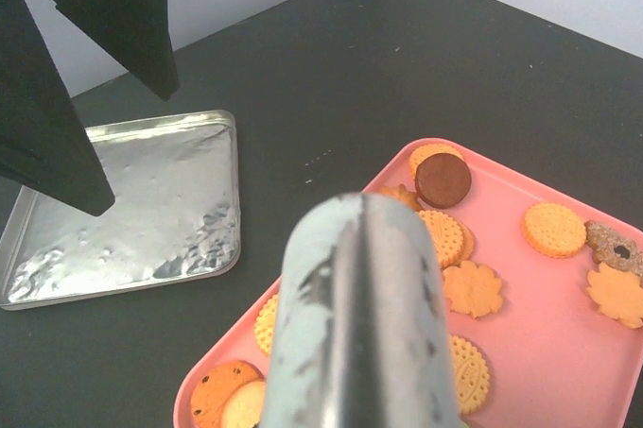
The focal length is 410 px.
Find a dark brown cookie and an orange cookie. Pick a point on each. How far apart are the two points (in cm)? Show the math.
Dark brown cookie: pixel (443, 172), depth ≈ 32.7 cm
Orange cookie: pixel (552, 225), depth ≈ 31.2 cm
Difference in the image plane ≈ 9.0 cm
Depth difference = 32.7 - 31.2 = 1.5 cm
Total distance = sqrt(difference in the image plane^2 + depth difference^2) = sqrt(9.0^2 + 1.5^2) = 9.1 cm
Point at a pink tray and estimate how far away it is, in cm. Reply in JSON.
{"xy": [564, 354], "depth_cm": 26.2}
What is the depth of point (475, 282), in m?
0.282
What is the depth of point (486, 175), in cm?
35.7
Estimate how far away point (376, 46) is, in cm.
49.5
